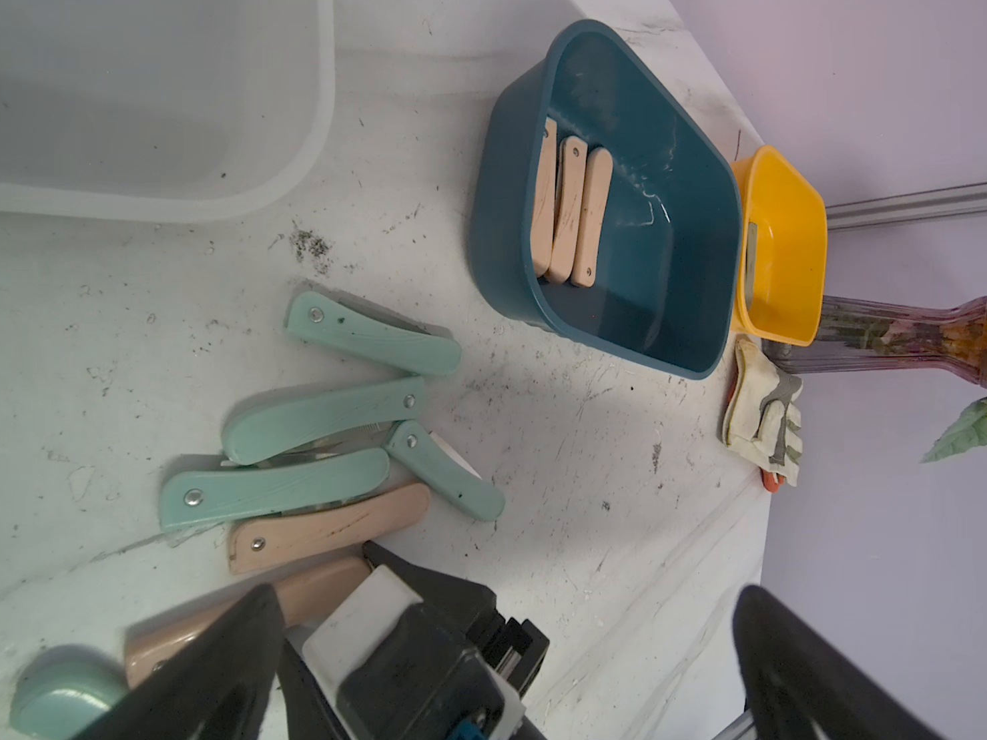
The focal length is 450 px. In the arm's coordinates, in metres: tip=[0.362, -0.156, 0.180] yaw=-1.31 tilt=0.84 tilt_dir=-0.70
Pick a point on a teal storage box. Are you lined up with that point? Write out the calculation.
Teal storage box: at (654, 310)
Spot straight below the gripper: (288, 465)
Offset right in the picture ≈ 0.310 m
Offset up in the picture ≈ 0.080 m
Picture right, in the arm's axes = (cos(yaw), sin(yaw)) = (cos(-1.31), sin(-1.31)) = (0.258, -0.966)
Picture up, in the arm's axes = (-sin(yaw), cos(yaw)) = (0.966, 0.258)
Move = offset right × picture right + offset up × picture up = 0.310 × (0.258, -0.966) + 0.080 × (0.966, 0.258) = (0.157, -0.279) m
Target = tip + move = (0.362, -0.156) + (0.157, -0.279) = (0.519, -0.435) m
Length of the move = √(0.157² + (-0.279)²) = 0.320 m
Lined up (within 0.02 m)? 0.320 ≥ 0.02, so no
